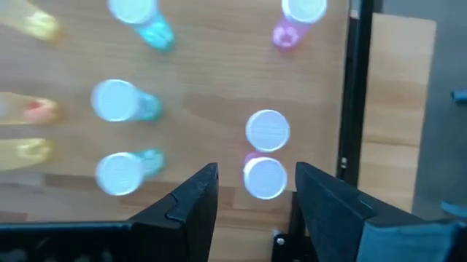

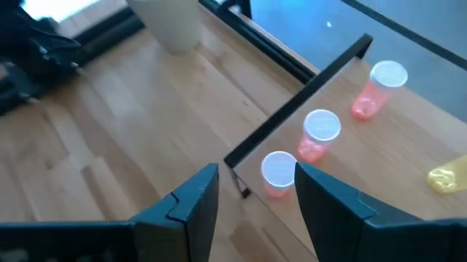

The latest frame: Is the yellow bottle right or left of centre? right
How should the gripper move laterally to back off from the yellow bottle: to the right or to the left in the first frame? right
